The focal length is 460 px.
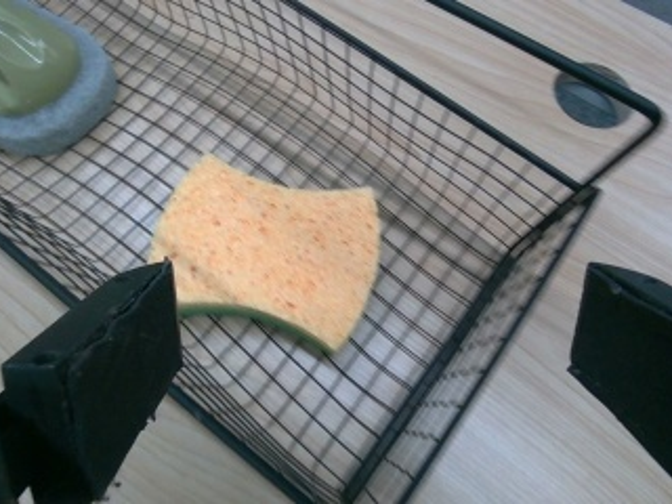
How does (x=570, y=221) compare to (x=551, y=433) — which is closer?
(x=570, y=221)

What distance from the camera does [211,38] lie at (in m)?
0.276

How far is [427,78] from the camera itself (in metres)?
0.273

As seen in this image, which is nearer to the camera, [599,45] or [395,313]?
[395,313]

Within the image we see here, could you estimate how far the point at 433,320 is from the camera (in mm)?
221

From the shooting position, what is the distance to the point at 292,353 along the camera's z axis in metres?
0.214

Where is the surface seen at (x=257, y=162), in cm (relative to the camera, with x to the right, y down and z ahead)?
(-4.3, -4.8, 24.8)

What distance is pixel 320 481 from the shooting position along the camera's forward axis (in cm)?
19.6

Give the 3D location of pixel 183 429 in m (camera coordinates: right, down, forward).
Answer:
(-0.068, 0.079, 0.202)

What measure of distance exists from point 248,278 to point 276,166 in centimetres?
7.7

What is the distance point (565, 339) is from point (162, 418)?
7.58 inches

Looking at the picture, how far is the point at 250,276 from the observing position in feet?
0.646

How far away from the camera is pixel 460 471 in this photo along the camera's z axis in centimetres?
19.9

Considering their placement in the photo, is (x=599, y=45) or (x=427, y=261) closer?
(x=427, y=261)

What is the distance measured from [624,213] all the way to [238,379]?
0.220 metres

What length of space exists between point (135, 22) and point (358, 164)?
0.552ft

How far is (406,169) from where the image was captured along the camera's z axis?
25.0 centimetres

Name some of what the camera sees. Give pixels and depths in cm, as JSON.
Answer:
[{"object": "sponge", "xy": [276, 246], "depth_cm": 20.2}]
